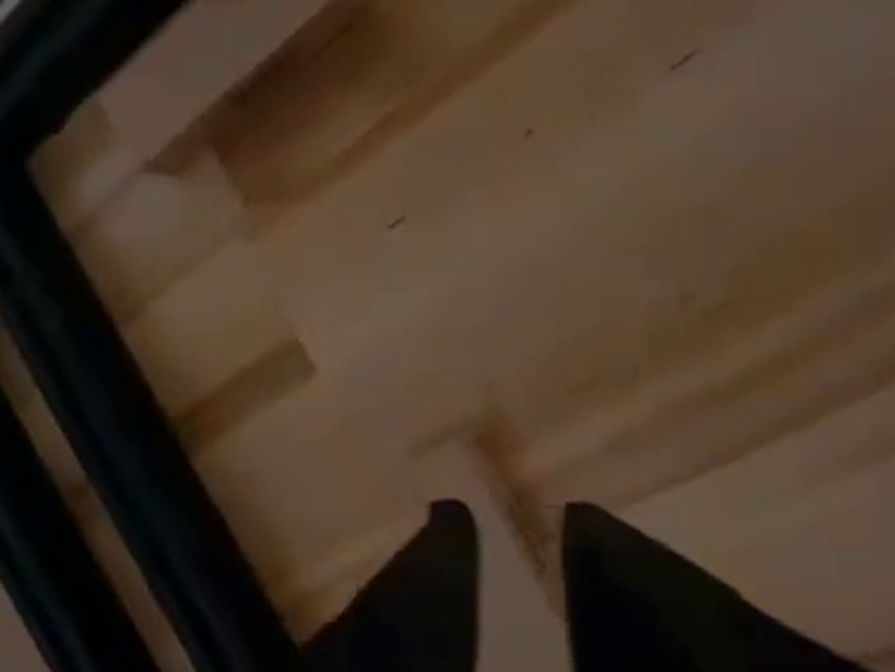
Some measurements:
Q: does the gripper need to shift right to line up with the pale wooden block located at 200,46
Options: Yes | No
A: No
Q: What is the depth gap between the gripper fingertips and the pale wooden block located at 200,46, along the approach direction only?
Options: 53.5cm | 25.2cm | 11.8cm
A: 11.8cm
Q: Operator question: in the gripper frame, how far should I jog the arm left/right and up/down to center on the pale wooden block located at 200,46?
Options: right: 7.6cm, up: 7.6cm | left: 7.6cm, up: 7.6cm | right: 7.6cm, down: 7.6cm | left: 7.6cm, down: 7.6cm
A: left: 7.6cm, up: 7.6cm
